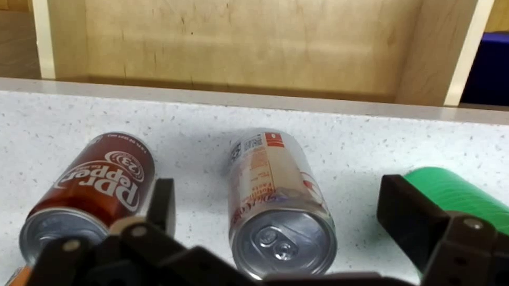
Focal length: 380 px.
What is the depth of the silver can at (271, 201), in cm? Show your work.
Real size ≈ 5.5 cm
Edges: (227, 205), (323, 198)
Apparent size = √((323 - 227)² + (205 - 198)²) = 96 px
Depth = focal length × real size / apparent size = 380 × 5.5 / 96 = 21.8 cm
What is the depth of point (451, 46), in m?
0.324
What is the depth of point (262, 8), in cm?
39.3
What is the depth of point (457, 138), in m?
0.282
